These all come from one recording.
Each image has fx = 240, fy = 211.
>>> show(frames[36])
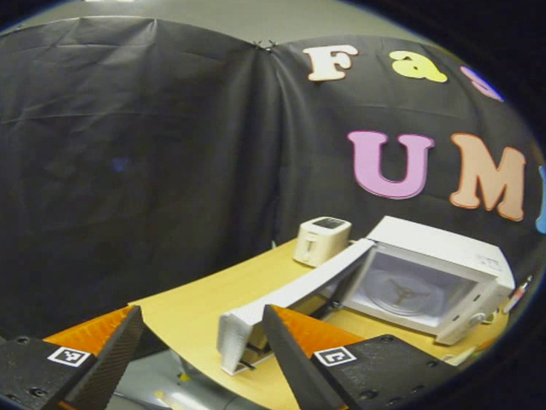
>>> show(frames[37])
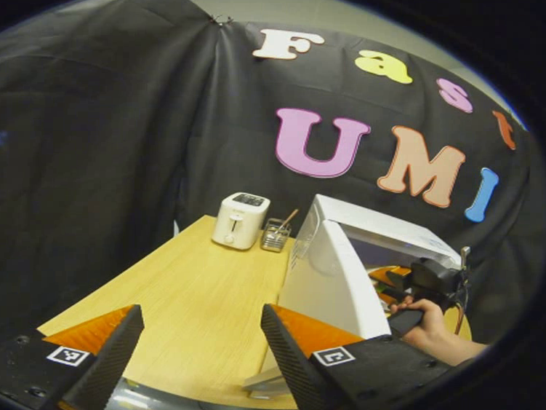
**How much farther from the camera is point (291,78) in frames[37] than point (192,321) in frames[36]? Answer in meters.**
0.302 metres

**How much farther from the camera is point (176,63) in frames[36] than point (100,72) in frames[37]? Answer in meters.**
0.248 metres

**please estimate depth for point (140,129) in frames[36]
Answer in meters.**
About 0.558 metres

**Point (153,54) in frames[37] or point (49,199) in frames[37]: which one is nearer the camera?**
Point (49,199) in frames[37]

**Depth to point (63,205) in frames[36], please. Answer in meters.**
About 0.425 metres

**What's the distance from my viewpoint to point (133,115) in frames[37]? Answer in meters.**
About 0.503 metres

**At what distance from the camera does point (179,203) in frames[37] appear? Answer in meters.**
About 0.876 metres

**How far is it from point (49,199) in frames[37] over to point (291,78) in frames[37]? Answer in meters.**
About 0.865 metres

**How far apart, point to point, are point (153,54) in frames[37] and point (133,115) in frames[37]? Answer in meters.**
About 0.233 metres

